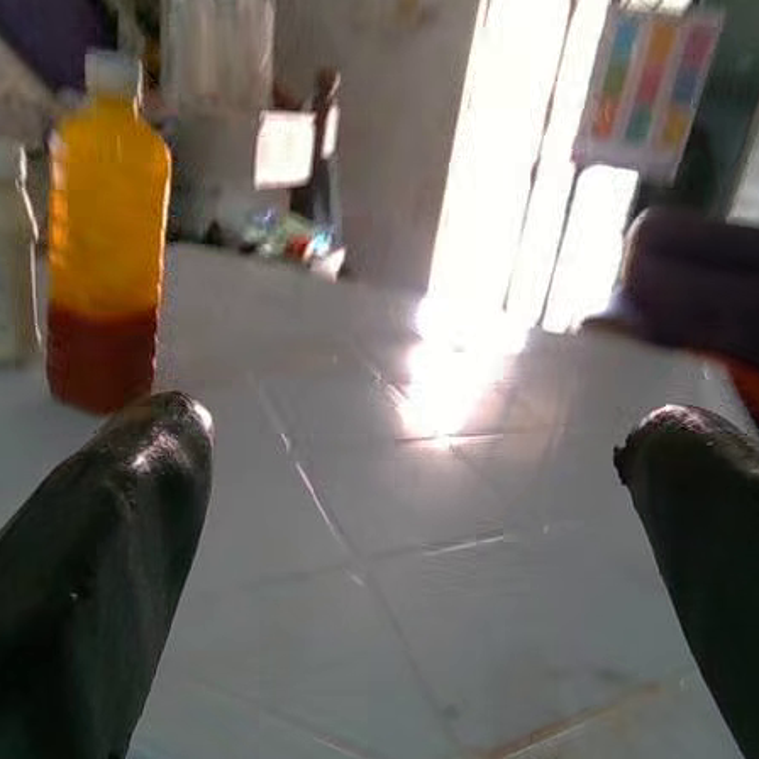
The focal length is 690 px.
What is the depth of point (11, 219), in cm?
42.0
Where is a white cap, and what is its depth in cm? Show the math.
Position in the image: (114, 72)
Edges: (111, 94), (115, 52)
Size in pixels = √((115 - 111)² + (94 - 52)²) = 42 px
Real size ≈ 2.3 cm
Depth = focal length × real size / size in pixels = 690 × 2.3 / 42 = 37.8 cm
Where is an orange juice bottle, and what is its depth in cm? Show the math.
Position in the image: (109, 161)
Edges: (49, 230), (164, 233)
Size in pixels = √((164 - 49)² + (233 - 230)²) = 115 px
Real size ≈ 6.2 cm
Depth = focal length × real size / size in pixels = 690 × 6.2 / 115 = 37.2 cm
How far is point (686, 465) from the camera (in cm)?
8.7
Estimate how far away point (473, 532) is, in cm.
33.1
